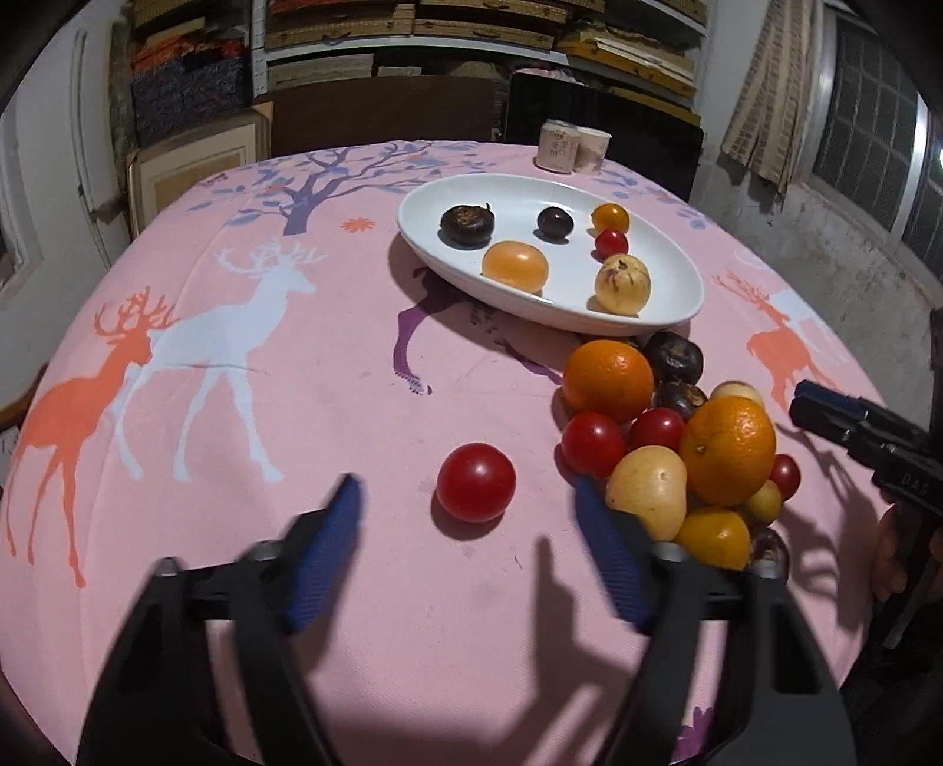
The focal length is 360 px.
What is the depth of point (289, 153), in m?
1.005
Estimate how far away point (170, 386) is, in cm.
16.1
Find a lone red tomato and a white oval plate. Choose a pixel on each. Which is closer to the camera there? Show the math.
Lone red tomato: pixel (475, 482), depth ≈ 12.7 cm
White oval plate: pixel (519, 198), depth ≈ 34.5 cm
Depths: 12.7 < 34.5
Closer: lone red tomato
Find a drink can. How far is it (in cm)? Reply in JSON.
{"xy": [557, 148], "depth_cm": 48.2}
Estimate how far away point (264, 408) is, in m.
0.163
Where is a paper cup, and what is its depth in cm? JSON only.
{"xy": [594, 149], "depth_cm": 49.8}
